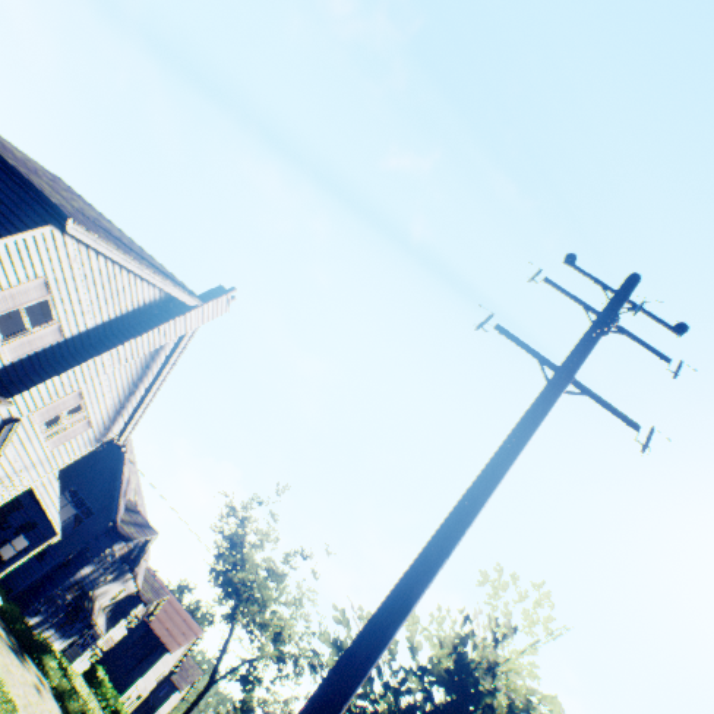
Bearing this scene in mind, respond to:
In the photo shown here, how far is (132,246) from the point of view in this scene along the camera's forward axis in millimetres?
17233

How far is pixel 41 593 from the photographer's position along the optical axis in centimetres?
2771

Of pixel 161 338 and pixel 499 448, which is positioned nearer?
pixel 499 448

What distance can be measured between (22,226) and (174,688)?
267 feet

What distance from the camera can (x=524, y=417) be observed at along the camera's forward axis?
4998mm

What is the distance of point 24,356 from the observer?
1342cm

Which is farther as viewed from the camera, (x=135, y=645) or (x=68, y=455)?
(x=135, y=645)

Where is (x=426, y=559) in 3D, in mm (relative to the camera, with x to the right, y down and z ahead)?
(533, 1586, 3667)

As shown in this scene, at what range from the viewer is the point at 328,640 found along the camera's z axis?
5845 millimetres

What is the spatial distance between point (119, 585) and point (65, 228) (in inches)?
1432

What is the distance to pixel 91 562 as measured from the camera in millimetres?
29238

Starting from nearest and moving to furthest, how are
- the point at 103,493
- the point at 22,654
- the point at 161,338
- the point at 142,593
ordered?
1. the point at 161,338
2. the point at 22,654
3. the point at 103,493
4. the point at 142,593

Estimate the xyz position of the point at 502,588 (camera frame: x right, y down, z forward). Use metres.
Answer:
(1.78, 2.86, 5.81)

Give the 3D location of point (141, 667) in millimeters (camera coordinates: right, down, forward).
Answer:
(-22908, 32878, 48261)

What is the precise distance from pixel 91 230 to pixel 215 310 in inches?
249

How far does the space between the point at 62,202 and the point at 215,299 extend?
237 inches

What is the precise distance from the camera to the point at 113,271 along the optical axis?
14112mm

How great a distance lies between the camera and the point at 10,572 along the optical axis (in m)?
27.3

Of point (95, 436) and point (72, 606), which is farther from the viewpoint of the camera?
point (72, 606)

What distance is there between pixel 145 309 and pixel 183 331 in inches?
69.9

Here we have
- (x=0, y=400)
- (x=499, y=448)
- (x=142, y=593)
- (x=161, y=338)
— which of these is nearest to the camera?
(x=499, y=448)

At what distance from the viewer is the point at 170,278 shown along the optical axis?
16.8 m

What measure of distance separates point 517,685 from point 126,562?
116 ft
